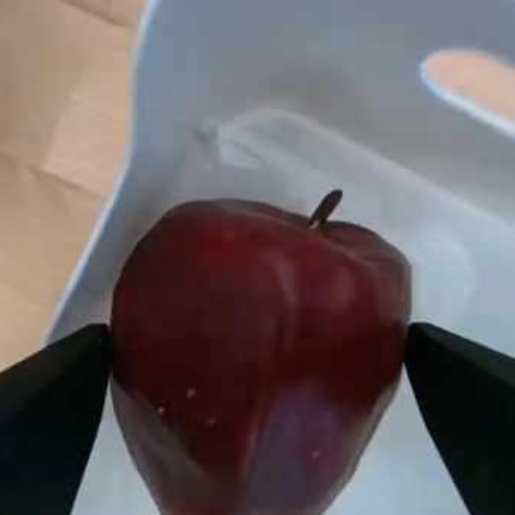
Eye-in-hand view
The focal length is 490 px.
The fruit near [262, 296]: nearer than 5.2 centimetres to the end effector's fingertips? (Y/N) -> Y
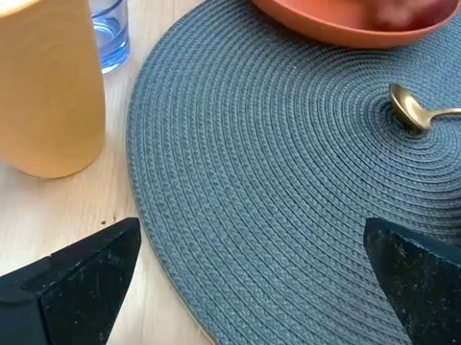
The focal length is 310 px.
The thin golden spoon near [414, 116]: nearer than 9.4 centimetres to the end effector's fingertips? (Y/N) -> N
